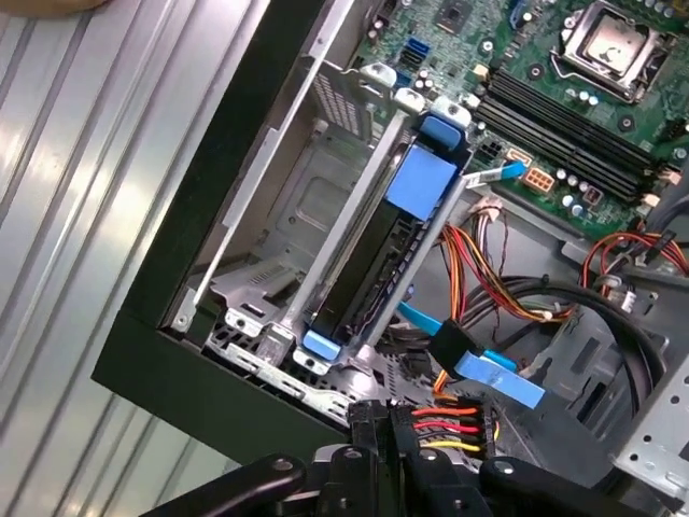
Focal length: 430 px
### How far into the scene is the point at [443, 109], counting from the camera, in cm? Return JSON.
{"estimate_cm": 17.9}

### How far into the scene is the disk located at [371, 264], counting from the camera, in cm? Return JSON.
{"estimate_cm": 19.4}

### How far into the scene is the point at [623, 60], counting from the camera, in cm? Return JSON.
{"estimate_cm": 30.1}

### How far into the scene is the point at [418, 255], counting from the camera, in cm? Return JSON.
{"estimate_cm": 19.8}

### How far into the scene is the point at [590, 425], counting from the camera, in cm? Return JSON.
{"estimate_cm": 32.8}

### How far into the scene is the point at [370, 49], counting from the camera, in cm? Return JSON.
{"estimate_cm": 31.6}

